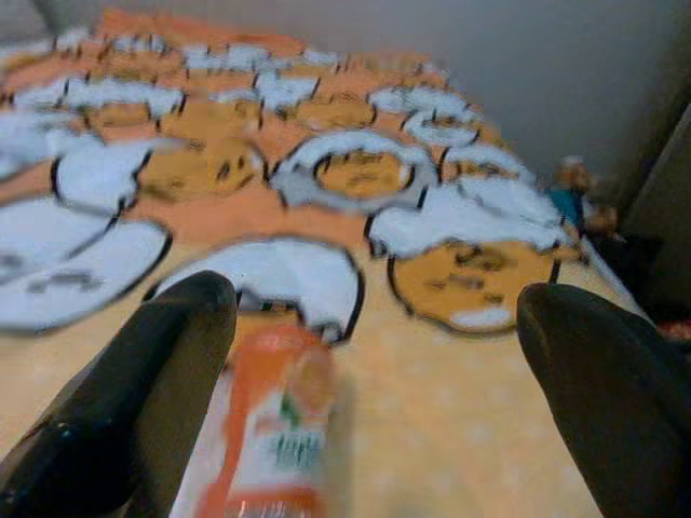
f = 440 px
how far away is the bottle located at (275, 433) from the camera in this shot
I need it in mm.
I'd say 179 mm.
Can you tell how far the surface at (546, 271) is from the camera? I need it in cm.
It's about 34.0 cm away.
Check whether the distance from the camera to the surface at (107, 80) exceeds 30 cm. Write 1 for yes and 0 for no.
1
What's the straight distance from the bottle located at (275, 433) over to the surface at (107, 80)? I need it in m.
About 0.723 m.
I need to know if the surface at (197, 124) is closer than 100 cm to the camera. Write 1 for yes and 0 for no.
1
